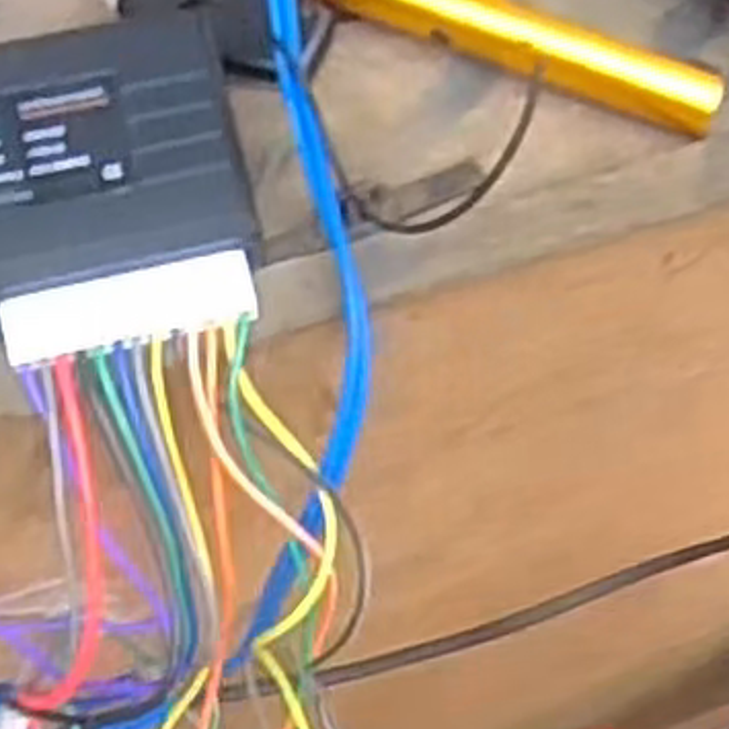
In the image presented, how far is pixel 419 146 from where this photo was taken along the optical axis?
33.7 cm

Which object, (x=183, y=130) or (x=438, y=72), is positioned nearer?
(x=183, y=130)

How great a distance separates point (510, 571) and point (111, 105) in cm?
25.3

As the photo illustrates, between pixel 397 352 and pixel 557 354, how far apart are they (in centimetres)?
5.5

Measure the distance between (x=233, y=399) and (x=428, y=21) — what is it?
11.1 cm

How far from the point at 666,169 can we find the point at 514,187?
0.123ft

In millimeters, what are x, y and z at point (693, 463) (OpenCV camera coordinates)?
(113, 34, 459)

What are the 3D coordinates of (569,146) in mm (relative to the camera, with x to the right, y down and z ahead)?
(51, -54, 332)

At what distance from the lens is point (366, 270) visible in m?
0.31

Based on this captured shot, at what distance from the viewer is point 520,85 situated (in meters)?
0.34

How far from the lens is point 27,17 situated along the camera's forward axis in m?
0.37

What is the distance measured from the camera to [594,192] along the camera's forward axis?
0.32 metres

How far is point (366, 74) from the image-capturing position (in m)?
0.35

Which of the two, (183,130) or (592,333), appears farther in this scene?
(592,333)

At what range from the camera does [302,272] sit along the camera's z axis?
31.5 centimetres

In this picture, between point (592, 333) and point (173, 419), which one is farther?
point (592, 333)

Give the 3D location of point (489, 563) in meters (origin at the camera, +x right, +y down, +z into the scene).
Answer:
(0.045, 0.070, 0.477)

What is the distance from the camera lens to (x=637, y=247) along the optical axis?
325 millimetres

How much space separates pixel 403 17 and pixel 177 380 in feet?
0.37

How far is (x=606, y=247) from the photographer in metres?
0.32

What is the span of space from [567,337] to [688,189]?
0.05 metres
